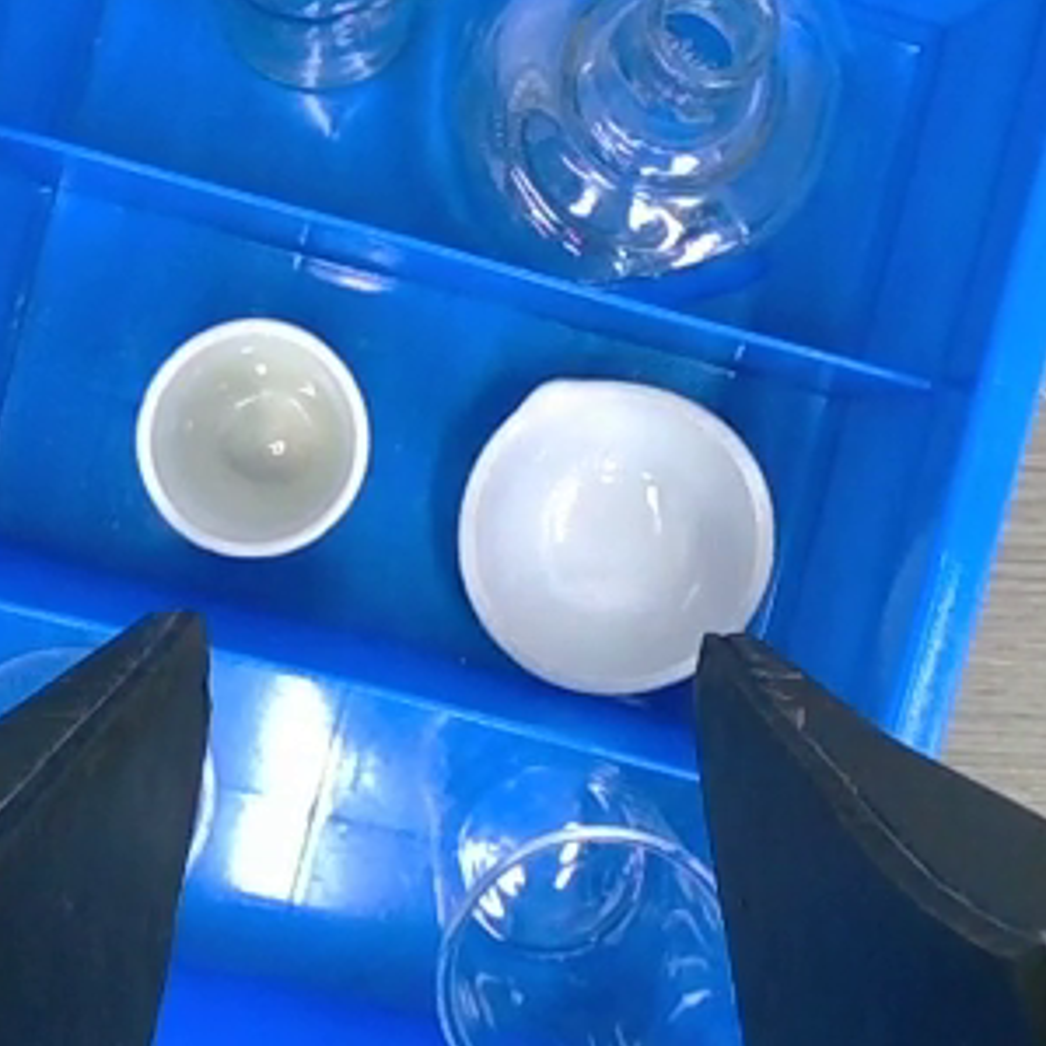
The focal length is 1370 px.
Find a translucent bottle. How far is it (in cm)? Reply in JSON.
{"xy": [648, 82], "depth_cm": 23.2}
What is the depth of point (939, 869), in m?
0.082
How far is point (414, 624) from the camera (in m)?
0.311
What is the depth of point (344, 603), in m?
0.310
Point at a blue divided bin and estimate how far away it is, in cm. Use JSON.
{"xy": [33, 323], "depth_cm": 29.9}
